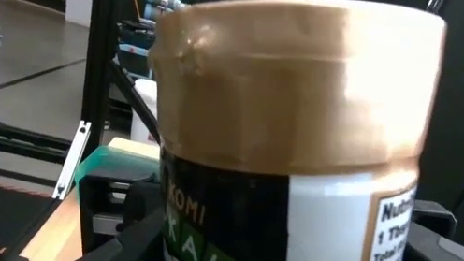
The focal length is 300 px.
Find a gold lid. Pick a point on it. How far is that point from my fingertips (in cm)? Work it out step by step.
Where the fingertips would meet: at (267, 211), depth ≈ 10.9 cm
Gold lid: at (297, 78), depth ≈ 5.2 cm
Ahead = object depth − fingertip depth = 5.2 − 10.9 = -5.7 cm
Right of the fingertips ≈ 0.0 cm
Down from the fingertips ≈ -3.3 cm
Total distance = √(ahead² + right² + down²) = √((-5.7)² + 0.0² + (-3.3)²) = 6.6 cm
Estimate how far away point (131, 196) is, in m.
0.141
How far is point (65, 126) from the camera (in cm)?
224.5
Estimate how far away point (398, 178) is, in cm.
6.0
